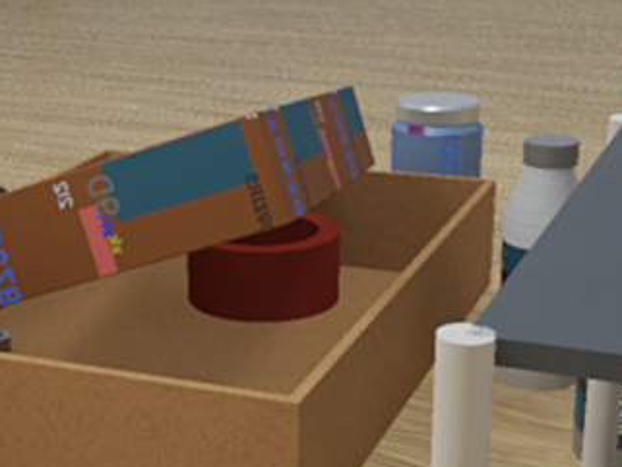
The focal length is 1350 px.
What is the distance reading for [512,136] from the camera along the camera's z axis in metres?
1.399

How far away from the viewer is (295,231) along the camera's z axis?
93.9 cm

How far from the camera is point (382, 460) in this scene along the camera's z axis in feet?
2.261

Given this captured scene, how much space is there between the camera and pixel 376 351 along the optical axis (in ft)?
2.250

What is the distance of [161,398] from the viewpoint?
1.953 ft

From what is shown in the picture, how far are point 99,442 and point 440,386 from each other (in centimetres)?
31.3

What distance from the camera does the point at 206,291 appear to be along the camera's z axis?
88.0cm

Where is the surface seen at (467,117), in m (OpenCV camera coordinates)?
(0.115, -0.086, 1.018)

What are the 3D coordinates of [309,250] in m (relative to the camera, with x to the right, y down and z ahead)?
(-0.001, 0.011, 0.867)

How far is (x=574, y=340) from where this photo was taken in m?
0.331

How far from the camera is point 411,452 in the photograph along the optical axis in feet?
2.291

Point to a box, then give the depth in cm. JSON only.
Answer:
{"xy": [142, 206], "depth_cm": 66.1}
